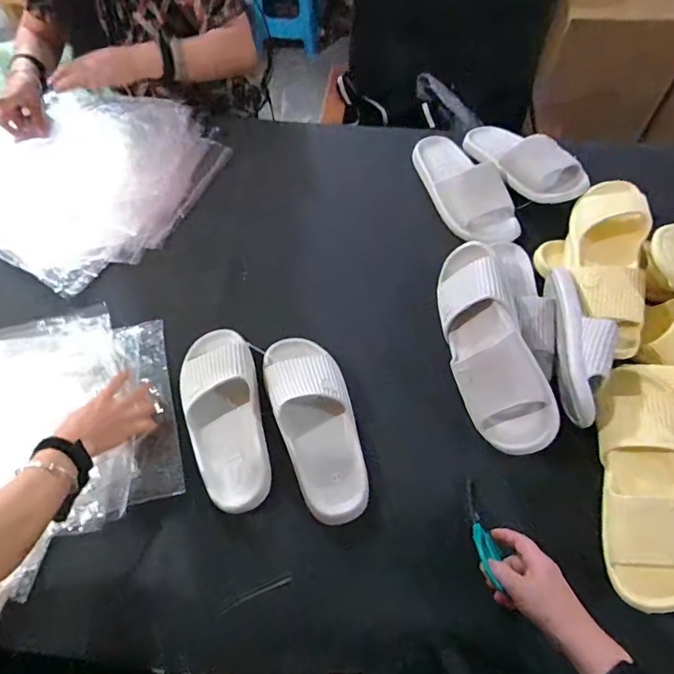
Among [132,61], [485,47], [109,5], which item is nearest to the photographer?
[132,61]

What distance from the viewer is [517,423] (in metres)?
0.64

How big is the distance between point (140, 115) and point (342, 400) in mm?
798

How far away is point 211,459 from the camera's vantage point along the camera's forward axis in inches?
26.00

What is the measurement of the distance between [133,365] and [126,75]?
0.59m

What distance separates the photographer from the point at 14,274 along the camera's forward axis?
0.83 metres

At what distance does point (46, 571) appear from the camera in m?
0.60

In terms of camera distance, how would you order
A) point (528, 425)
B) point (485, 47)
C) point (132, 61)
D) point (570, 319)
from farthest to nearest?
point (485, 47)
point (132, 61)
point (570, 319)
point (528, 425)

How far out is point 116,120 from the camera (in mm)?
1050

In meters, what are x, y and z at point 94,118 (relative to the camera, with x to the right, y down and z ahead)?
(-0.522, -0.469, 1.049)

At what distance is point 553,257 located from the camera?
83.5 centimetres

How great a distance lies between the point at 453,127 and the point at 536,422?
1051 millimetres

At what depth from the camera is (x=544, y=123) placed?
232.9 centimetres

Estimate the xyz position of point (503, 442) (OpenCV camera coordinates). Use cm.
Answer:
(22.5, 14.2, 65.6)

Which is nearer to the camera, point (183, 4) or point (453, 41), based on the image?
point (183, 4)

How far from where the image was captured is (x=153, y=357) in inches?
30.00

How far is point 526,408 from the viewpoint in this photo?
63.3cm

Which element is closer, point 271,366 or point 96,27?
point 271,366

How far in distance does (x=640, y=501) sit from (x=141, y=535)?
0.61 metres

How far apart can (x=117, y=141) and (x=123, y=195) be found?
0.18 metres

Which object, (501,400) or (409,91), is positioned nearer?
(501,400)

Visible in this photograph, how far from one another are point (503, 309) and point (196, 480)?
1.594 feet

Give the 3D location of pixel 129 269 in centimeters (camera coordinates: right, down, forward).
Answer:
(-37.3, -12.1, 87.3)
